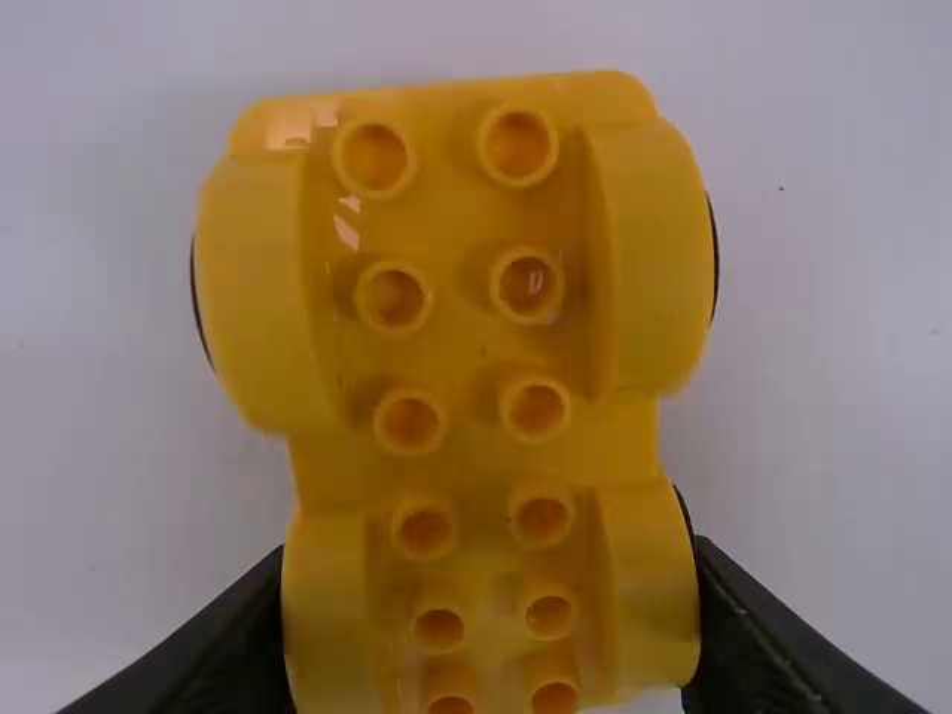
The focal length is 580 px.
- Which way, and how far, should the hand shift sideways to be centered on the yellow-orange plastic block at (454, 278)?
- 0.5 centimeters to the left
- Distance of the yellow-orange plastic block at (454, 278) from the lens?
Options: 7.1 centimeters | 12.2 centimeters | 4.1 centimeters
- 7.1 centimeters
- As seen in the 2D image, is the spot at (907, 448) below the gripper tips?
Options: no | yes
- no
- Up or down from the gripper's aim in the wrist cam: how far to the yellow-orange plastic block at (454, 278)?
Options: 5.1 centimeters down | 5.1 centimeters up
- 5.1 centimeters up
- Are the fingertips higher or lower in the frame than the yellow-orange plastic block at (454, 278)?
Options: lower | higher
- lower
